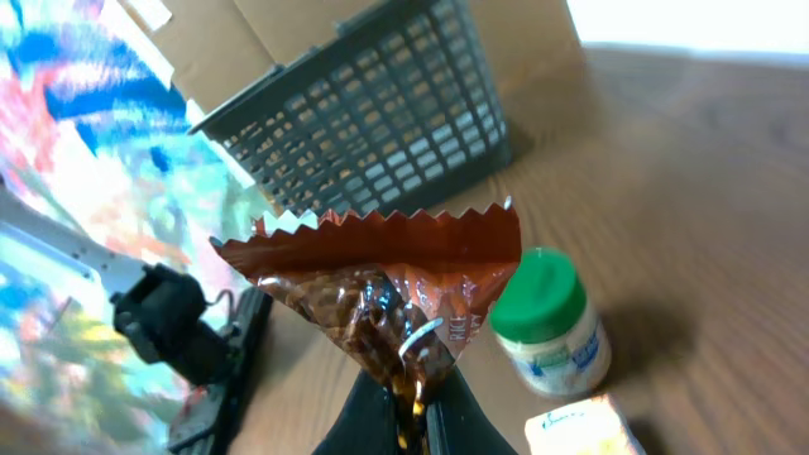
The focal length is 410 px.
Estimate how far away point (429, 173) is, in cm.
58.8
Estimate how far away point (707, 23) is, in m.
0.532
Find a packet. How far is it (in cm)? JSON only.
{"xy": [395, 278], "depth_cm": 8.9}
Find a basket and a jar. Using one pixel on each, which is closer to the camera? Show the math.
Basket: pixel (363, 132), depth ≈ 54.7 cm
Jar: pixel (546, 322), depth ≈ 24.5 cm
Depths: 24.5 < 54.7
Closer: jar
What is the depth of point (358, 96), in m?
0.522
